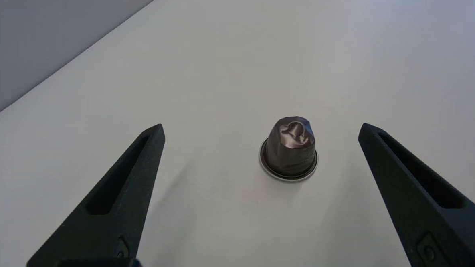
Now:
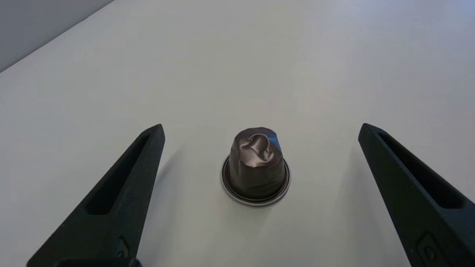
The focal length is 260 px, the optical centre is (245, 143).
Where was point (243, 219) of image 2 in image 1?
[278, 192]
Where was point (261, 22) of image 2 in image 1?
[289, 21]
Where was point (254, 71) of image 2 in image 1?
[284, 67]
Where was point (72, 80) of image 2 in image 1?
[124, 71]
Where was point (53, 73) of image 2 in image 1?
[107, 65]
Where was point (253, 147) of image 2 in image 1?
[291, 132]
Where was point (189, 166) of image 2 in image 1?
[231, 148]
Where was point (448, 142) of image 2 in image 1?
[456, 135]
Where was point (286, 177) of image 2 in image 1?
[314, 160]
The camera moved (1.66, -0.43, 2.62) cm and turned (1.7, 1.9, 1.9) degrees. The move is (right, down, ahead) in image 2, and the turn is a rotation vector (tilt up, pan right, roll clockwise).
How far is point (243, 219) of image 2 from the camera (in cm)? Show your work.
In image 1: (278, 192)
Lens distortion: small
Corrected for the turn = (278, 192) rotated by (-1.7, -1.9, -1.9) degrees = (271, 199)
Disparity in x = 271 − 243 = 28 px
Pixels from centre = 271 − 245 = 26 px
Depth = (focal length × move right − pixels from centre × move ahead) / disparity = (260 × 1.66 − 26 × 2.62) / 28 = (431.6 − 68.12) / 28 = 363.48 / 28 = 13.0 cm
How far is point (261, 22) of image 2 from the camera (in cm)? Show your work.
In image 1: (289, 21)
Lens distortion: small
Corrected for the turn = (289, 21) rotated by (-1.7, -1.9, -1.9) degrees = (276, 30)
Disparity in x = 276 − 261 = 15 px
Pixels from centre = 276 − 245 = 31 px
Depth = (focal length × move right − pixels from centre × move ahead) / disparity = (260 × 1.66 − 31 × 2.62) / 15 = (431.6 − 81.22) / 15 = 350.38 / 15 = 23.4 cm
